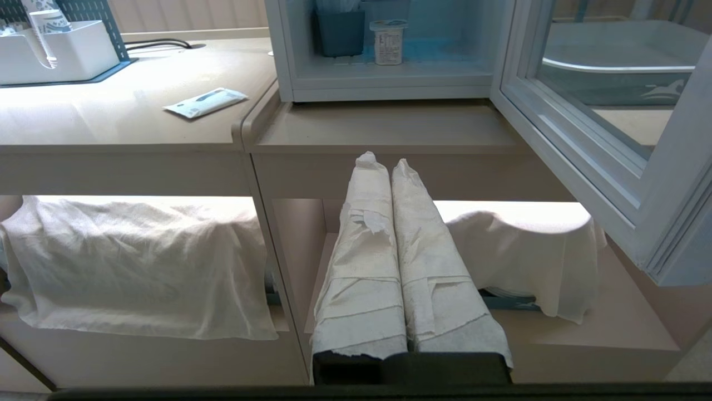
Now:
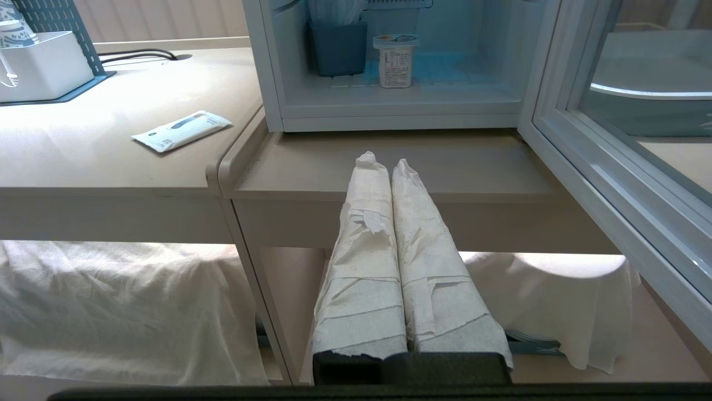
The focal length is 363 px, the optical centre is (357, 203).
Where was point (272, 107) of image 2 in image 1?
[285, 80]
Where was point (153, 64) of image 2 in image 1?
[171, 52]
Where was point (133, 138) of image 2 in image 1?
[165, 108]
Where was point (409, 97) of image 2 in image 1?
[400, 72]
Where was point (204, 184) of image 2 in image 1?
[230, 140]
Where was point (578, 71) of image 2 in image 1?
[532, 49]
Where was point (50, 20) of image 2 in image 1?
[82, 10]
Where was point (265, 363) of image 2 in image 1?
[273, 318]
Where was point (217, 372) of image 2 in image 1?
[230, 325]
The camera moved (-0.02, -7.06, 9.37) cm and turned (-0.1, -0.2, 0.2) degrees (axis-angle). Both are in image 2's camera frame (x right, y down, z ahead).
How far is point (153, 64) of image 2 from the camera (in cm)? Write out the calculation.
Same point in image 1: (171, 52)
Lens distortion: small
Corrected for the turn = (171, 52) rotated by (0.1, 0.2, -0.2) degrees = (172, 52)
Disparity in x = 172 − 153 = 19 px
Pixels from centre = 172 − 357 = -185 px
Depth = (focal length × move right − pixels from centre × move ahead) / disparity = (363 × (-0.02) − (-185) × 9.37) / 19 = (-7.26 − (-1733.45)) / 19 = 1726.19 / 19 = 90.9 cm
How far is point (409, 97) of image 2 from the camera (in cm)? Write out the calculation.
Same point in image 1: (400, 72)
Lens distortion: small
Corrected for the turn = (400, 72) rotated by (0.1, 0.2, -0.2) degrees = (401, 71)
Disparity in y = 71 − 97 = -26 px
Pixels from centre = 71 − 203 = -132 px
Depth = (focal length × move down − pixels from centre × move ahead) / disparity = (363 × (-7.06) − (-132) × 9.37) / (-26) = (-2562.78 − (-1236.84)) / (-26) = -1325.94 / (-26) = 51.0 cm
